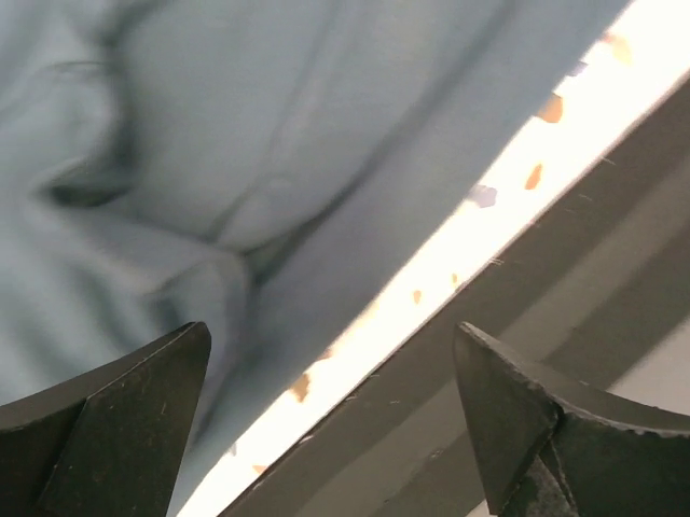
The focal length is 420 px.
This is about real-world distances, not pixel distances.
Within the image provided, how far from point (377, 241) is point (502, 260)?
0.065 metres

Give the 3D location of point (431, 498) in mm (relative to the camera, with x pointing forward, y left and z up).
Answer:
(238, -46, -135)

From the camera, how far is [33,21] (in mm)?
150

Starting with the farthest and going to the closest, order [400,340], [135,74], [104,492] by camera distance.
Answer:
[400,340] → [135,74] → [104,492]

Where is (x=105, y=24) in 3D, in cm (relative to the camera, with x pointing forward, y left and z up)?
(15.4, 9.1, 8.8)

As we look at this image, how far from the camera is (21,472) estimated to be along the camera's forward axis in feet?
0.207

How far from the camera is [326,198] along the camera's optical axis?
186 millimetres

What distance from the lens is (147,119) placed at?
0.540 ft

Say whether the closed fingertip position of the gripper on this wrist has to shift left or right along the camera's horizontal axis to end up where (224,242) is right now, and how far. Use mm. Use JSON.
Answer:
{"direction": "left", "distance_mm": 47}

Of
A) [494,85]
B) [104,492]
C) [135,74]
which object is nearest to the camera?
[104,492]

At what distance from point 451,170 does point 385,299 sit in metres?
0.068

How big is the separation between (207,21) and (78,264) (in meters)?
0.111

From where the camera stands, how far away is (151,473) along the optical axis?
4.11 inches

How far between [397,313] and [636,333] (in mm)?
139

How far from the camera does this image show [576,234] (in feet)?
0.688

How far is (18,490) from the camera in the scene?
0.063 metres

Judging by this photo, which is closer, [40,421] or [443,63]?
[40,421]

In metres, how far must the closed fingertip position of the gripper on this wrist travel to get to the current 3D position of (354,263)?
0.054

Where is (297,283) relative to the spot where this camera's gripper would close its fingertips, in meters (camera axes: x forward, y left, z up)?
(0.046, 0.017, 0.014)

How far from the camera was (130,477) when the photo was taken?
94 mm

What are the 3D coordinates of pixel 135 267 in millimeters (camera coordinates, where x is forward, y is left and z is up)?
(172, 89, -2)

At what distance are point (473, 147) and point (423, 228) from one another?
1.71 inches

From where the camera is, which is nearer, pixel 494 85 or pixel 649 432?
pixel 649 432

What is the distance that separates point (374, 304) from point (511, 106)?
111mm

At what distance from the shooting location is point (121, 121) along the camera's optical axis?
0.535 ft

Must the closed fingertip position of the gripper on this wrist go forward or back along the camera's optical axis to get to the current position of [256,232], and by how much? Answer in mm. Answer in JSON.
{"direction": "forward", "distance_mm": 36}

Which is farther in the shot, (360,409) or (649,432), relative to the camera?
(360,409)
